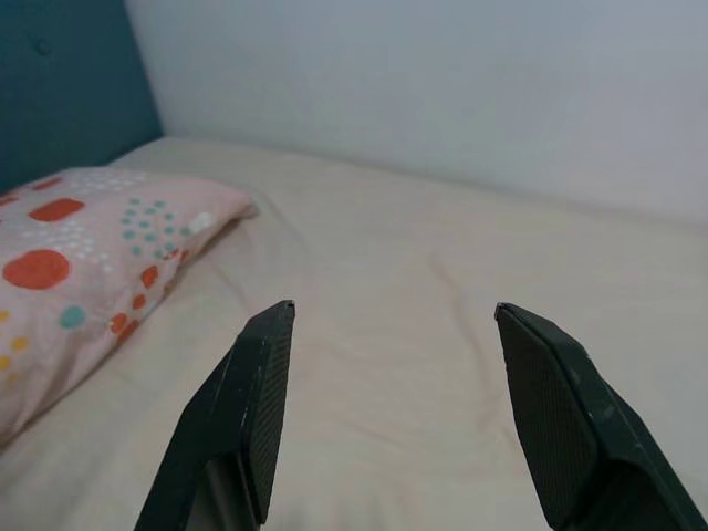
Q1. the depth at the spot at pixel (474, 341)?
1) 110 cm 2) 56 cm
A1. 2) 56 cm

Q2. So how much further back is the spot at pixel (268, 208) than the spot at pixel (185, 333), then?
1) 12 cm 2) 22 cm
A2. 2) 22 cm

Q3. Is the spot at pixel (449, 281) at a shallower depth than the spot at pixel (403, 457)?
1) Yes 2) No
A3. 2) No

Q4. How far off is the spot at pixel (431, 254) from whoever took this picture?
1) 240 cm 2) 446 cm 3) 129 cm 4) 70 cm
A4. 4) 70 cm

Q5. How far is the spot at pixel (474, 341) away from the spot at pixel (185, 333)?
1) 37 cm 2) 65 cm
A5. 1) 37 cm

Q6. At what distance from the camera does the spot at pixel (31, 490) appear?
1) 85 cm 2) 44 cm
A6. 2) 44 cm

Q7. what is distance between the spot at pixel (431, 254) and the spot at pixel (403, 457)
1) 60 cm 2) 33 cm 3) 109 cm
A7. 2) 33 cm

Q8. Measure the straight-line distance from the spot at pixel (31, 490) to the spot at pixel (268, 208).
1) 51 cm 2) 80 cm 3) 124 cm
A8. 1) 51 cm

